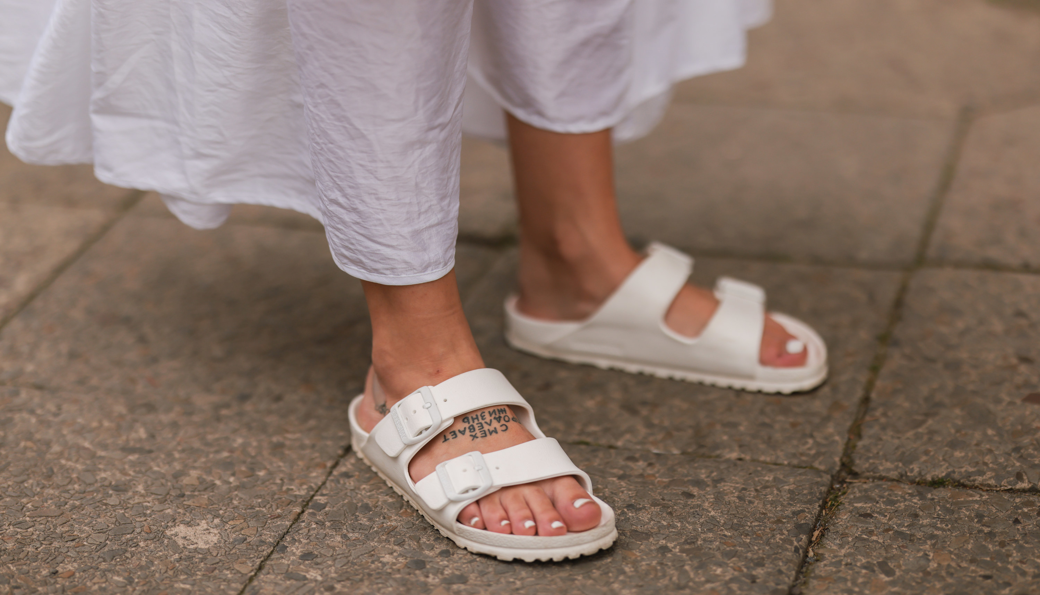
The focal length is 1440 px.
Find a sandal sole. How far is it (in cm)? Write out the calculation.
Location: (671, 370)
Edges: (505, 339), (821, 383)
Size in pixels = sqrt((821 - 505)^2 + (383 - 339)^2) = 319 px
True size: about 24.2 cm
Depth = focal length * true size / size in pixels = 1440 * 24.2 / 319 = 109.2 cm
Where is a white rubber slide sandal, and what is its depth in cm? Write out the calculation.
Location: (668, 348)
Edges: (505, 314), (824, 348)
Size in pixels = sqrt((824 - 505)^2 + (348 - 314)^2) = 321 px
True size: about 24.2 cm
Depth = focal length * true size / size in pixels = 1440 * 24.2 / 321 = 108.6 cm
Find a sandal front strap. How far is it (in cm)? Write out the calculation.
Location: (496, 473)
Edges: (415, 490), (569, 457)
Size in pixels = sqrt((569 - 415)^2 + (490 - 457)^2) = 157 px
True size: about 10.2 cm
Depth = focal length * true size / size in pixels = 1440 * 10.2 / 157 = 93.6 cm
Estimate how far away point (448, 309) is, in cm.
96.3
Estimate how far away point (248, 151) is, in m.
0.979
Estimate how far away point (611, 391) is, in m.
1.084
